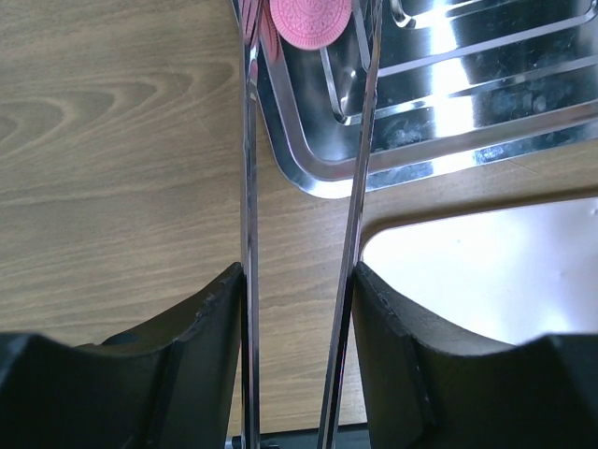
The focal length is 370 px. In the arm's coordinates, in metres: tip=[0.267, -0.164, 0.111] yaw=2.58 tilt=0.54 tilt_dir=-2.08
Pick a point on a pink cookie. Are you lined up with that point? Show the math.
Pink cookie: at (309, 16)
Where the gripper would land: (303, 202)
Offset right in the image: about 0.004 m
Offset up in the image: about 0.109 m
Image right, in the arm's axes = (cos(yaw), sin(yaw)) = (cos(2.58), sin(2.58)) = (-0.846, 0.533)
Image up, in the arm's axes = (-sin(yaw), cos(yaw)) = (-0.533, -0.846)
Move = offset right * image right + offset up * image up = 0.004 * (-0.846, 0.533) + 0.109 * (-0.533, -0.846) = (-0.061, -0.090) m
Goal = tip + move = (0.267, -0.164) + (-0.061, -0.090) = (0.206, -0.254) m
Length of the move = sqrt((-0.061)^2 + (-0.090)^2) = 0.109 m
Lined up (within 0.02 m)? 0.109 >= 0.02, so no
